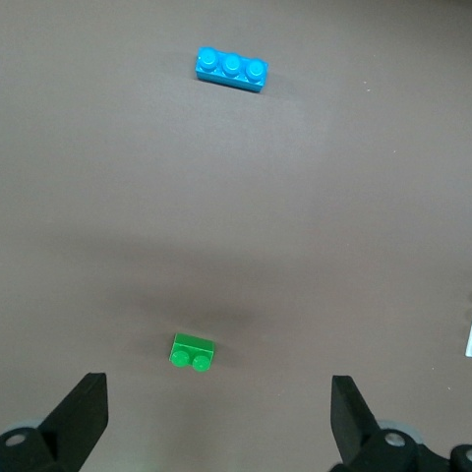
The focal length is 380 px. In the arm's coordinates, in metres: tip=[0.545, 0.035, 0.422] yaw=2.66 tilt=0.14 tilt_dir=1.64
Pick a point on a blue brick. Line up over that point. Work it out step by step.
Blue brick: pixel (232, 68)
Spot straight below the gripper: (216, 223)
Offset right in the image ≈ 0.028 m
Offset up in the image ≈ 0.213 m
Image right, in the arm's axes = (cos(yaw), sin(yaw)) = (cos(2.66), sin(2.66)) = (-0.886, 0.463)
Image up, in the arm's axes = (-sin(yaw), cos(yaw)) = (-0.463, -0.886)
Move = offset right × image right + offset up × image up = 0.028 × (-0.886, 0.463) + 0.213 × (-0.463, -0.886) = (-0.123, -0.176) m
New position = tip + move = (0.545, 0.035) + (-0.123, -0.176) = (0.422, -0.141) m
Distance to move = √((-0.123)² + (-0.176)²) = 0.215 m
Lined up before the move (within 0.02 m)? 0.215 ≥ 0.02, so no
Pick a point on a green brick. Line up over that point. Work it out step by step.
Green brick: pixel (193, 352)
Spot straight below the gripper: (216, 223)
Offset right in the image ≈ -0.044 m
Offset up in the image ≈ -0.189 m
Image right, in the arm's axes = (cos(yaw), sin(yaw)) = (cos(2.66), sin(2.66)) = (-0.886, 0.463)
Image up, in the arm's axes = (-sin(yaw), cos(yaw)) = (-0.463, -0.886)
Move = offset right × image right + offset up × image up = -0.044 × (-0.886, 0.463) + (-0.189) × (-0.463, -0.886) = (0.126, 0.147) m
New position = tip + move = (0.545, 0.035) + (0.126, 0.147) = (0.671, 0.182) m
Distance to move = √(0.126² + 0.147²) = 0.194 m
Lined up before the move (within 0.02 m)? 0.194 ≥ 0.02, so no
